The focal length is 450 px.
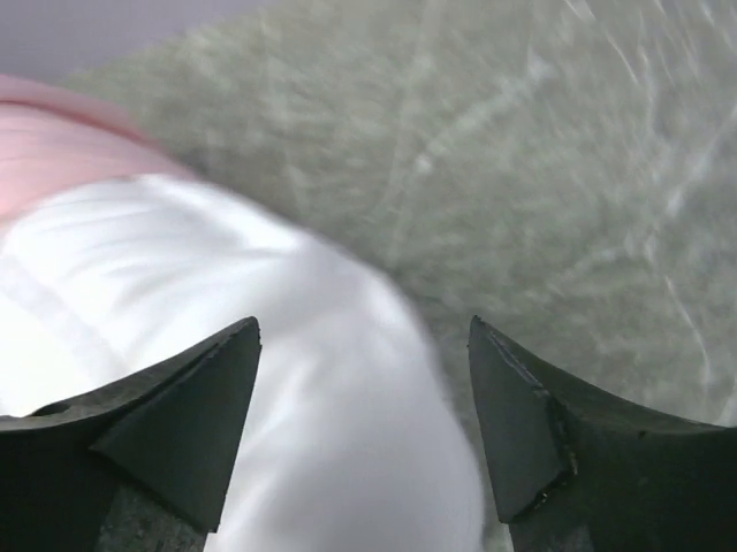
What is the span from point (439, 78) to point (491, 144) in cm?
9.7

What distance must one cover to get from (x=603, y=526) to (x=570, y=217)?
369 millimetres

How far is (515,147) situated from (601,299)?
0.160 meters

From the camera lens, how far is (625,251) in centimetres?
37.4

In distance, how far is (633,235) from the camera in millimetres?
374

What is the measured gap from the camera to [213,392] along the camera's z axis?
0.108 meters

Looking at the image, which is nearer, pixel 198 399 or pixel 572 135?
pixel 198 399

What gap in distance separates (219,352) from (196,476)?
0.029 metres

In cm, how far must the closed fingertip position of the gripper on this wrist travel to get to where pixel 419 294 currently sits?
28.6

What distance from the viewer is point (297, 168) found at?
1.682 ft

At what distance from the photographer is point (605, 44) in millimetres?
414

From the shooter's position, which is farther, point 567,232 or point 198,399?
point 567,232

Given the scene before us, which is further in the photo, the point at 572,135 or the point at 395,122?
the point at 395,122

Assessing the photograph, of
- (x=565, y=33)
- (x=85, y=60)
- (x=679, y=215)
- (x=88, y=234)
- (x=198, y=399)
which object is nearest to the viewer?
(x=198, y=399)

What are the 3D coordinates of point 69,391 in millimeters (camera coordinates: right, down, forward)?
(-142, 54, 207)

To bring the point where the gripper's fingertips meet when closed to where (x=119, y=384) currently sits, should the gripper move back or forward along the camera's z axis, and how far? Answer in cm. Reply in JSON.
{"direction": "back", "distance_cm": 5.9}

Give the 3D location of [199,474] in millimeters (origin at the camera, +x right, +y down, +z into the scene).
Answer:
(-40, 45, 101)

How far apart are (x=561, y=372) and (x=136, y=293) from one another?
8.12 inches

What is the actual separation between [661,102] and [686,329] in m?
0.195

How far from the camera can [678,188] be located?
1.210 feet

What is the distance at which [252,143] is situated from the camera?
0.545 m

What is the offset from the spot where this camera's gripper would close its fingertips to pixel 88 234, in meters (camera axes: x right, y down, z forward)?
(-0.158, -0.041, 0.104)

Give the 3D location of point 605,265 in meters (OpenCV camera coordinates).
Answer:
(0.191, -0.007, 0.378)

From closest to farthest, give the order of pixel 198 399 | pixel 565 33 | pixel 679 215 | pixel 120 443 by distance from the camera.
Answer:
pixel 120 443 < pixel 198 399 < pixel 679 215 < pixel 565 33

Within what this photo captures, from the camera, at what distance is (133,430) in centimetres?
7.4

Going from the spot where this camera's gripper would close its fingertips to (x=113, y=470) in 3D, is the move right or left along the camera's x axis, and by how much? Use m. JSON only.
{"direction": "left", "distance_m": 0.036}

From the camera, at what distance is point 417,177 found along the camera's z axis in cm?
45.7
